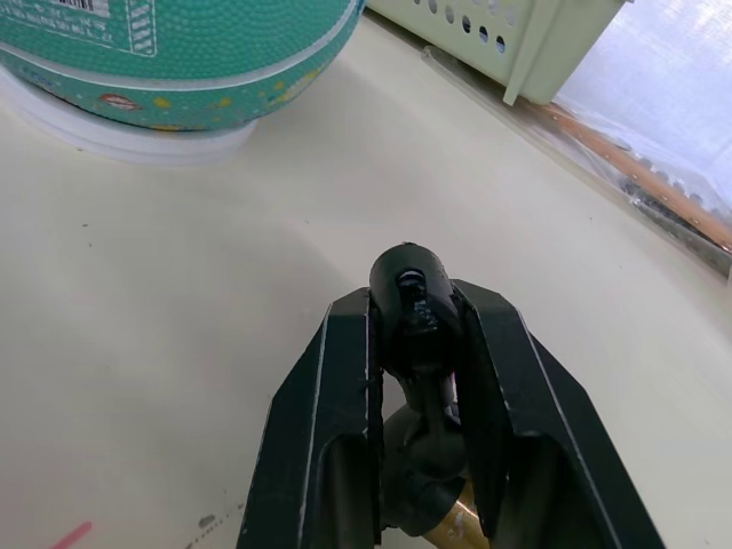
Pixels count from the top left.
Input: I want to know how far the spot at pixel (97, 87) is from the camera. Give it in cm.
Output: 14.1 cm.
Input: the depth at the spot at pixel (434, 17) (cm)?
Output: 41.5 cm.
Input: Need depth of the spot at pixel (152, 34) from the camera. Give it in cm.
Output: 12.7 cm.
Input: Less than 60 cm from the camera: is that where the spot at pixel (511, 105) is? Reply YES or NO.
Output: YES.
Input: Given 10 cm, is the spot at pixel (363, 404) nearer the camera than that? Reply YES or NO.
Output: YES.
Input: From where this photo was taken, how far away is the spot at pixel (340, 376) (cm)?
Output: 6.8 cm.
Input: Could you estimate how far the spot at pixel (209, 61) is from the camera (cm)?
Output: 14.0 cm.
Input: Distance, the spot at pixel (340, 376) to the spot at pixel (152, 34) (cm)?
Output: 11.8 cm.
